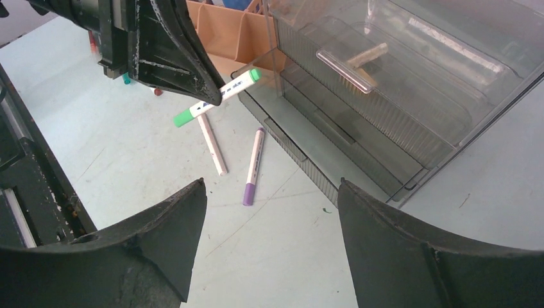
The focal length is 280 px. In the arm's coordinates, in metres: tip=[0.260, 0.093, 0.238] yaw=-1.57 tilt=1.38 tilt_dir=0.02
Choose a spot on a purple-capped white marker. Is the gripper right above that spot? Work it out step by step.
Purple-capped white marker: pixel (259, 135)
Going straight down, the gripper lands at: (290, 251)
Error right in the picture ≈ -0.043 m
Error up in the picture ≈ 0.169 m
Picture right, in the arm's axes = (cos(yaw), sin(yaw)) = (cos(-1.57), sin(-1.57)) = (0.001, -1.000)
Picture up, in the arm's axes = (-sin(yaw), cos(yaw)) = (1.000, 0.001)
Move = error right × picture right + error up × picture up = -0.043 × (0.001, -1.000) + 0.169 × (1.000, 0.001) = (0.169, 0.043) m
Target = tip + move = (0.260, 0.093) + (0.169, 0.043) = (0.429, 0.136) m
Distance to move = √(0.169² + 0.043²) = 0.174 m
Lined up (within 0.02 m)? 0.174 ≥ 0.02, so no
